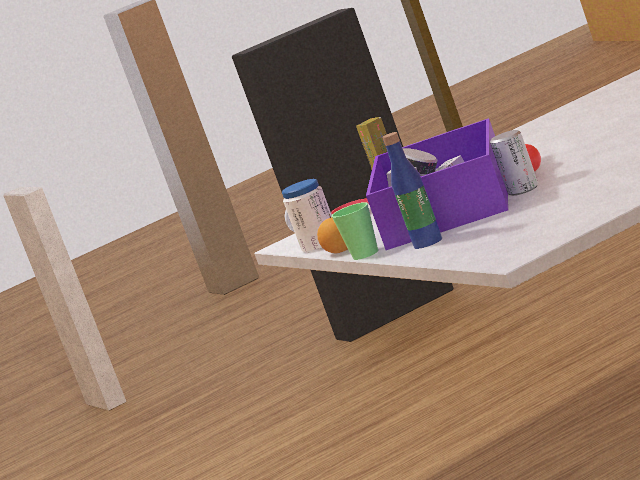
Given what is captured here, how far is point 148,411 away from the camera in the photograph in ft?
20.603

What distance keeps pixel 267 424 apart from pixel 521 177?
1.586 metres

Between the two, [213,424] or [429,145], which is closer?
[429,145]

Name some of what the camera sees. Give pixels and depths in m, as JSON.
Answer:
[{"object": "bottle", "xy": [411, 196], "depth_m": 4.221}, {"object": "cup", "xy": [357, 230], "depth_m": 4.319}]

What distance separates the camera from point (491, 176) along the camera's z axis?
4283mm

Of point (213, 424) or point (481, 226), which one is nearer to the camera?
point (481, 226)

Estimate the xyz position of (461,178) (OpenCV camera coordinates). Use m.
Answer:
(0.282, -0.123, 4.288)

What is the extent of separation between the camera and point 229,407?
601.9 cm

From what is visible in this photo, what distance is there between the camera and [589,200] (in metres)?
4.140

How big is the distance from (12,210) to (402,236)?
7.789 feet

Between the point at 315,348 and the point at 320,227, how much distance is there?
6.178 feet

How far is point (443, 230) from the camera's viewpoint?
4.317 metres

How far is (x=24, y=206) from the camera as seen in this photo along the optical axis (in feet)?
20.749

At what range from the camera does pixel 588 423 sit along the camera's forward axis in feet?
15.939

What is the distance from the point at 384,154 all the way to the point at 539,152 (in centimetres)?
35.0

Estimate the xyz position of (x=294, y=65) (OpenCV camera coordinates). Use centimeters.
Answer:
(-7.2, -49.6, 611.1)

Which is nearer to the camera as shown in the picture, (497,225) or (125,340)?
(497,225)

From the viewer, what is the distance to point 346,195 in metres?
6.201
